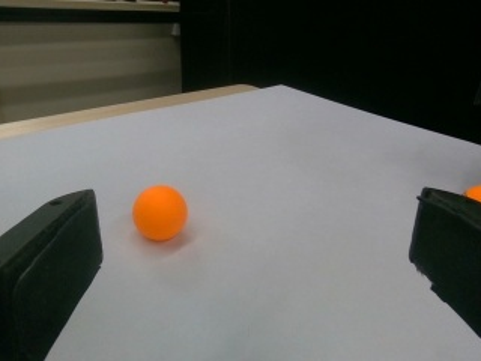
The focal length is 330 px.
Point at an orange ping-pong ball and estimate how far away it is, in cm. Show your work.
Position in the image: (160, 209)
Endpoints: (140, 232), (180, 193)
Apparent size = √((180 − 140)² + (232 − 193)²) = 56 px
Real size ≈ 3.9 cm
Depth = focal length × real size / apparent size = 330 × 3.9 / 56 = 23.0 cm
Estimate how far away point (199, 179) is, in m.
0.324
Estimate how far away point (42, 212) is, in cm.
7.3
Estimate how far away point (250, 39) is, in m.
1.277
